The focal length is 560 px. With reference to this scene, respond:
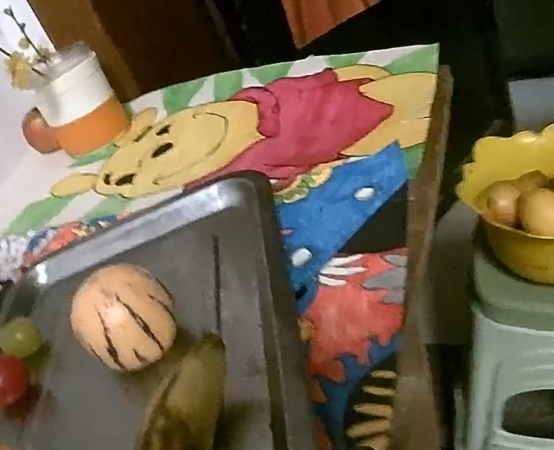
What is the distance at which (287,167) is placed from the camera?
0.390 meters

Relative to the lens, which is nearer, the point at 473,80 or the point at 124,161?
the point at 124,161

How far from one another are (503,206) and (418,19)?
0.704 metres

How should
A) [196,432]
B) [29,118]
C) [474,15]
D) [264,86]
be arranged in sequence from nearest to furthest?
1. [196,432]
2. [264,86]
3. [29,118]
4. [474,15]

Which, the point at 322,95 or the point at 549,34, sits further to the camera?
the point at 549,34

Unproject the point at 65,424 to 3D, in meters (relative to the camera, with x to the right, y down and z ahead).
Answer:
(-0.107, 0.102, 0.265)

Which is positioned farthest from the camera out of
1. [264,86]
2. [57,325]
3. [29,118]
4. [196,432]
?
[29,118]

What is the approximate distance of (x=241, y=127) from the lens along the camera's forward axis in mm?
493

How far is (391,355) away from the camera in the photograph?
232 millimetres

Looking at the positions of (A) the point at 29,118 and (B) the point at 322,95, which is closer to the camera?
(B) the point at 322,95

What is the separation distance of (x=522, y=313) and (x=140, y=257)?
0.425m

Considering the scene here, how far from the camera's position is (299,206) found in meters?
0.336

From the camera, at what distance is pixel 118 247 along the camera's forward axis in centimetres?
38.2

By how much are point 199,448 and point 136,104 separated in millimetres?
505

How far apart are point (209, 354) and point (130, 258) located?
0.524 ft

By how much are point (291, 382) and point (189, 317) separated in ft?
0.317

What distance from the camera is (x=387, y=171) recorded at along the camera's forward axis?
32.0 centimetres

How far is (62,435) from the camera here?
0.850ft

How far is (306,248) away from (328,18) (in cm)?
75.1

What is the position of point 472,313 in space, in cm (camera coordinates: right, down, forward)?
(23.0, 9.4, 62.9)

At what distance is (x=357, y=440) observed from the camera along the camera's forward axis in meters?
0.206

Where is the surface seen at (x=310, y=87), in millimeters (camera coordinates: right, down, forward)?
(33, -126, 512)

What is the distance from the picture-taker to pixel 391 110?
0.423 meters
